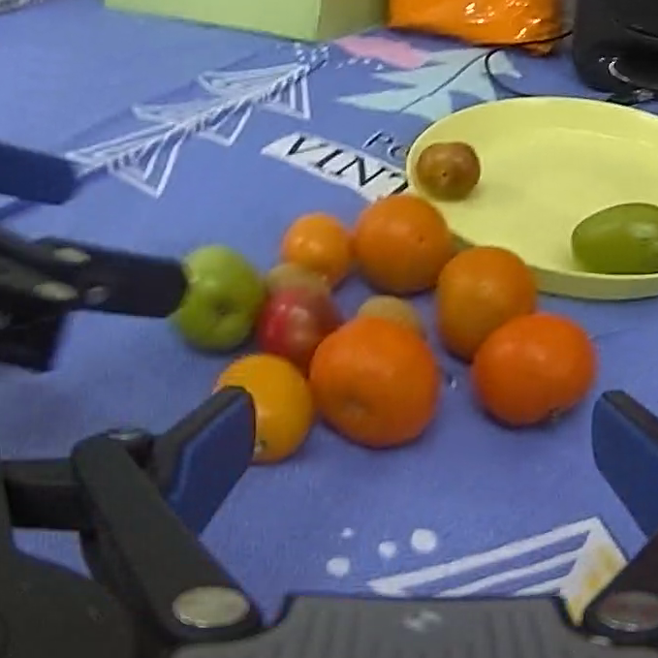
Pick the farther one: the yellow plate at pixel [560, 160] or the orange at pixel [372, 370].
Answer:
Farther: the yellow plate
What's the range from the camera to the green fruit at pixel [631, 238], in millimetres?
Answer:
About 295 millimetres from the camera.
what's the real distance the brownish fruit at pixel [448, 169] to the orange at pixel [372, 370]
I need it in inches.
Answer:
My estimate is 6.6 inches.
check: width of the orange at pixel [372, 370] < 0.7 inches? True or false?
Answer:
false
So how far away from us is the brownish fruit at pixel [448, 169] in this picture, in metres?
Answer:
Around 0.364 metres.
